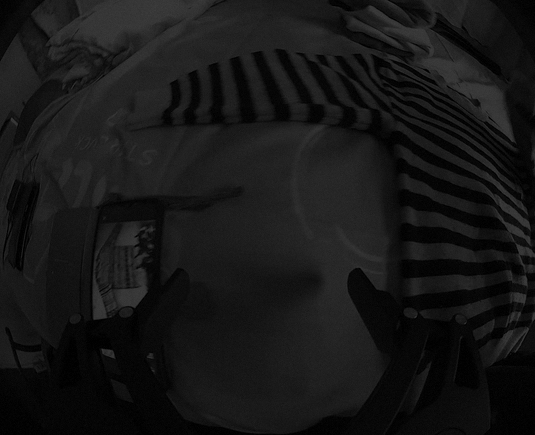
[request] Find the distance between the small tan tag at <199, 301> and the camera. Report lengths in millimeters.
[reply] Roughly 135 mm.
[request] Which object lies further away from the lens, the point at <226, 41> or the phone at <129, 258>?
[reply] I think the point at <226, 41>.
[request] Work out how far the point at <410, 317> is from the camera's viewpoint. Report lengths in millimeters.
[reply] Roughly 62 mm from the viewpoint.
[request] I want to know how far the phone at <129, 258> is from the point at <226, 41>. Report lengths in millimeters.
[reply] Just about 338 mm.
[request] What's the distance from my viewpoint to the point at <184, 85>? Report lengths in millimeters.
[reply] 203 mm, roughly.
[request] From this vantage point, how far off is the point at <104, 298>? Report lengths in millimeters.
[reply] That's 123 mm.
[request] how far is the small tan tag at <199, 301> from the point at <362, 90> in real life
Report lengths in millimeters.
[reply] Around 261 mm.
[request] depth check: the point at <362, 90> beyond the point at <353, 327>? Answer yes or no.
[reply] Yes
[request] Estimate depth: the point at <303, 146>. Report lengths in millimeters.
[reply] Depth: 172 mm.
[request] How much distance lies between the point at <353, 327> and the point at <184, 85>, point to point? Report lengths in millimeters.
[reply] About 306 mm.
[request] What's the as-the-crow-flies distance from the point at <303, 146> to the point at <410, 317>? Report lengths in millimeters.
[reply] roughly 152 mm
